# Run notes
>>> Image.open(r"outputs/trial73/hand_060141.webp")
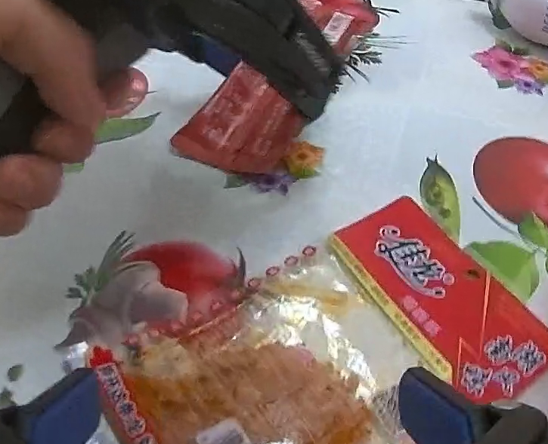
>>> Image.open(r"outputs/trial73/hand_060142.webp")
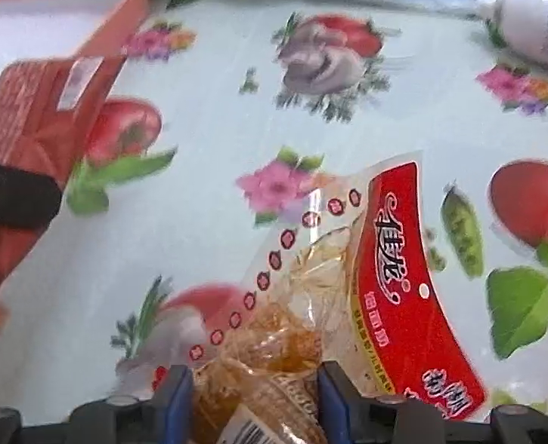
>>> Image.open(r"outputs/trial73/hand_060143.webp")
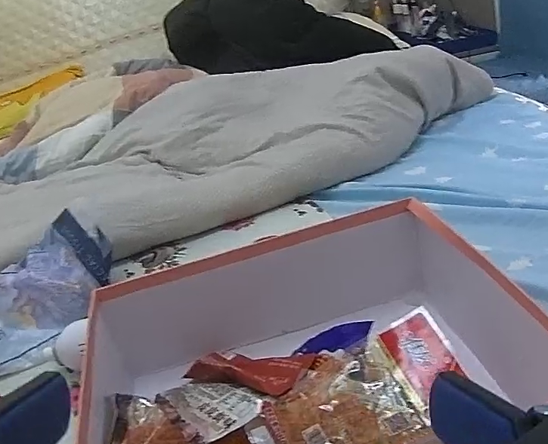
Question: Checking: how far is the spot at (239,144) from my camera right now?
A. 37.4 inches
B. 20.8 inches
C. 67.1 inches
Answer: A

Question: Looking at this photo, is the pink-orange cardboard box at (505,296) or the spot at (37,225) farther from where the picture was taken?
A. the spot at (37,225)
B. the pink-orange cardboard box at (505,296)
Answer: A

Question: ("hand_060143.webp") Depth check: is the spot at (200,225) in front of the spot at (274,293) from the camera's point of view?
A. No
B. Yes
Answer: A

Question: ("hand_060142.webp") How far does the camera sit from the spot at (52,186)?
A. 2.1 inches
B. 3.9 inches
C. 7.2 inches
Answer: C

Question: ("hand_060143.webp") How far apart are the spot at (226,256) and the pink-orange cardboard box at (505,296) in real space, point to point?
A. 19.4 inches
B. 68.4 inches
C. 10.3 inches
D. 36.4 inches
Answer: C

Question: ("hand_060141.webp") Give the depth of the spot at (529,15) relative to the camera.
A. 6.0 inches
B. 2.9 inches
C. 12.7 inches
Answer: C

